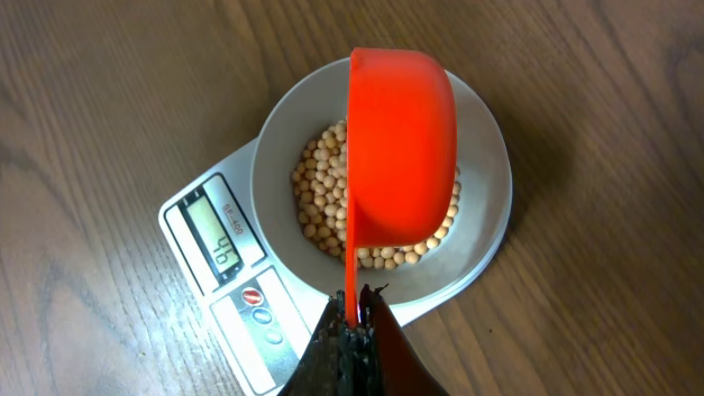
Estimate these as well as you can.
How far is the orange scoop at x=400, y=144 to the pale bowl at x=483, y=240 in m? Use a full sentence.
In the real scene, the orange scoop at x=400, y=144 and the pale bowl at x=483, y=240 are separated by 0.089 m, point to point.
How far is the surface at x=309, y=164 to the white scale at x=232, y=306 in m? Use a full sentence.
In the real scene, the surface at x=309, y=164 and the white scale at x=232, y=306 are separated by 0.112 m, point to point.
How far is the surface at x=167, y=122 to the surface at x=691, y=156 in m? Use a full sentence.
In the real scene, the surface at x=167, y=122 and the surface at x=691, y=156 are separated by 0.355 m, point to point.
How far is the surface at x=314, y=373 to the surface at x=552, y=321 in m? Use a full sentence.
In the real scene, the surface at x=314, y=373 and the surface at x=552, y=321 are separated by 0.215 m, point to point.
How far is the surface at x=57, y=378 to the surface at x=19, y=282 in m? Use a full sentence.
In the real scene, the surface at x=57, y=378 and the surface at x=19, y=282 are separated by 0.081 m, point to point.
